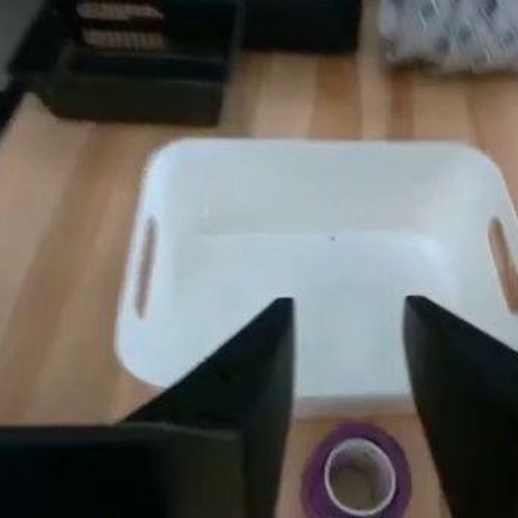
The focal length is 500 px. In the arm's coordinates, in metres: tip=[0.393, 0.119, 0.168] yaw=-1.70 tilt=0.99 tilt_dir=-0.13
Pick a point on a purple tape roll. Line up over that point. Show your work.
Purple tape roll: at (357, 477)
Going straight down, the gripper lands at: (334, 461)
Gap right in the picture ≈ 0.012 m
Gap up in the picture ≈ 0.000 m
Picture right, in the arm's axes = (cos(yaw), sin(yaw)) = (cos(-1.70), sin(-1.70)) = (-0.129, -0.992)
Picture up, in the arm's axes = (-sin(yaw), cos(yaw)) = (0.992, -0.129)
Move = gap right * picture right + gap up * picture up = 0.012 * (-0.129, -0.992) + 0.000 * (0.992, -0.129) = (-0.002, -0.012) m
Goal = tip + move = (0.393, 0.119) + (-0.002, -0.012) = (0.391, 0.107) m
Length of the move = sqrt((-0.002)^2 + (-0.012)^2) = 0.012 m
Lined up before moving (within 0.02 m)? 0.012 < 0.02, so yes
